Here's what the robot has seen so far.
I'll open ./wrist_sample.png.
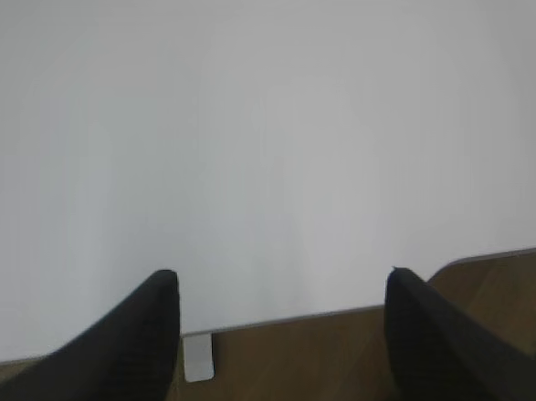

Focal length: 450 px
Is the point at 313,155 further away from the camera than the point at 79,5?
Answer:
No
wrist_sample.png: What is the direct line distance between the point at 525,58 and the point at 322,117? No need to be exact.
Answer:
19 cm
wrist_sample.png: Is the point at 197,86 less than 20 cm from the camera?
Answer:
No
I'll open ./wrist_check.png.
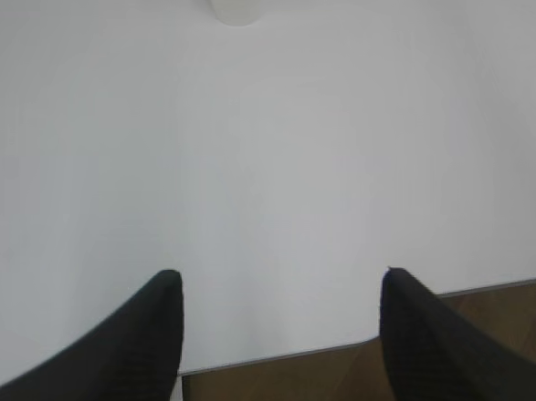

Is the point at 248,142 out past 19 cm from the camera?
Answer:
Yes
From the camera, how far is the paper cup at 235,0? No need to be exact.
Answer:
42 cm
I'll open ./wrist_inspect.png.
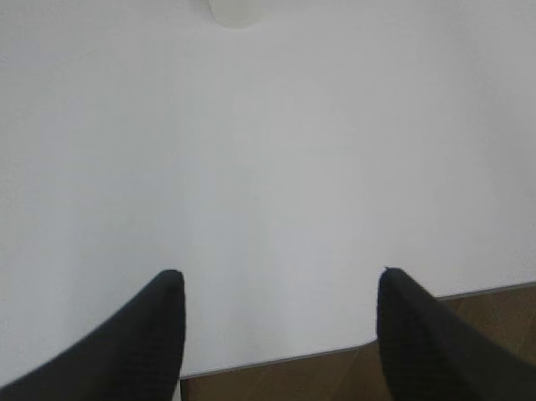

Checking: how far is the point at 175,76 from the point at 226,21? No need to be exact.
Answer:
8 cm
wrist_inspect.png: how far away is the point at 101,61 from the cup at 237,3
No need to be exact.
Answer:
14 cm
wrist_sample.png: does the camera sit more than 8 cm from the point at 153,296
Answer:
Yes
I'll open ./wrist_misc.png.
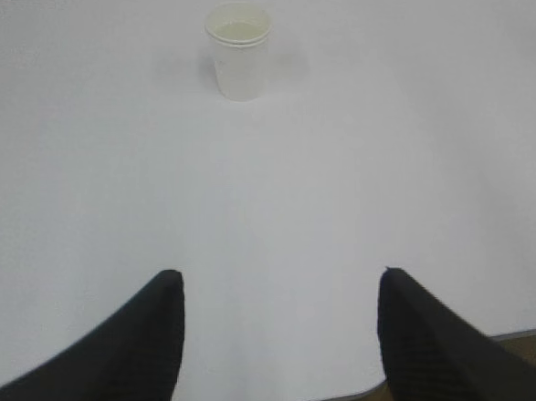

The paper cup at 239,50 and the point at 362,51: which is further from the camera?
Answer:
The point at 362,51
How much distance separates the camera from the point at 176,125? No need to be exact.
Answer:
49 cm
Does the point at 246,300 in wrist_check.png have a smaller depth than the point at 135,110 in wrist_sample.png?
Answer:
Yes
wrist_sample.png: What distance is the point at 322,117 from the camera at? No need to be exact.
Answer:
39 cm
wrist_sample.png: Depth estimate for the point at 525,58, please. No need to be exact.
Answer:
40 cm
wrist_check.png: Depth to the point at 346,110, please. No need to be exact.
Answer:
41 cm
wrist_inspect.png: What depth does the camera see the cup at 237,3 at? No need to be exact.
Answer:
43 cm
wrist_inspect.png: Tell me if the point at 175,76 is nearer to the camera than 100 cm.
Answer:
Yes
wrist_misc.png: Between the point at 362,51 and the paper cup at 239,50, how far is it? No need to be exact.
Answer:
20 cm
